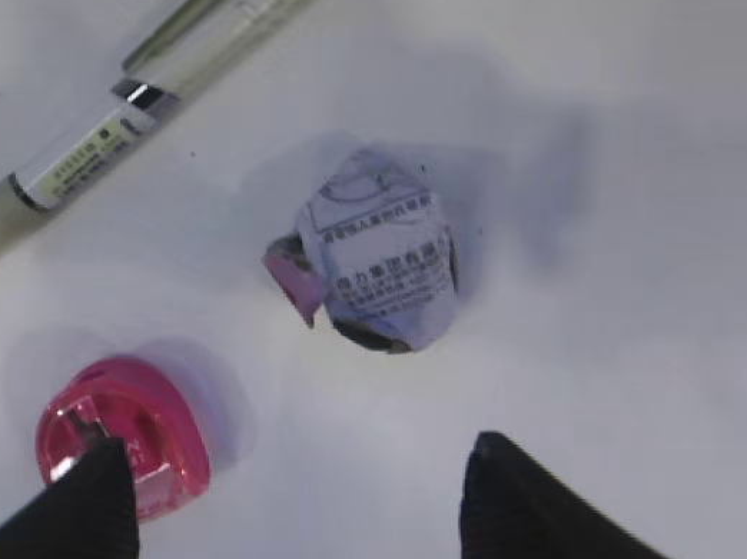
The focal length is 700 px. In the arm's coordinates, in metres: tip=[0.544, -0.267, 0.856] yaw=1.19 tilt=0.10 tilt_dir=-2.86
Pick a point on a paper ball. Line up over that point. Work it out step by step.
Paper ball: at (382, 272)
Going straight down, the gripper lands at: (305, 327)
Error right in the picture ≈ 0.017 m
Error up in the picture ≈ 0.021 m
Picture right, in the arm's axes = (cos(yaw), sin(yaw)) = (cos(1.19), sin(1.19)) = (0.372, 0.928)
Picture up, in the arm's axes = (-sin(yaw), cos(yaw)) = (-0.928, 0.372)
Move = error right · picture right + error up · picture up = 0.017 · (0.372, 0.928) + 0.021 · (-0.928, 0.372) = (-0.013, 0.024) m
New position = tip + move = (0.544, -0.267) + (-0.013, 0.024) = (0.531, -0.243) m
Length of the move = √((-0.013)² + 0.024²) = 0.027 m
Already lined up (within 0.02 m)? 0.027 ≥ 0.02, so no
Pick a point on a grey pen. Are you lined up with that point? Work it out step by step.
Grey pen: at (57, 179)
Going straight down, the gripper lands at: (305, 327)
Error right in the picture ≈ -0.056 m
Error up in the picture ≈ 0.038 m
Picture right, in the arm's axes = (cos(yaw), sin(yaw)) = (cos(1.19), sin(1.19)) = (0.372, 0.928)
Picture up, in the arm's axes = (-sin(yaw), cos(yaw)) = (-0.928, 0.372)
Move = error right · picture right + error up · picture up = -0.056 · (0.372, 0.928) + 0.038 · (-0.928, 0.372) = (-0.056, -0.038) m
New position = tip + move = (0.544, -0.267) + (-0.056, -0.038) = (0.488, -0.305) m
Length of the move = √((-0.056)² + (-0.038)²) = 0.068 m
Lined up (within 0.02 m)? 0.068 ≥ 0.02, so no
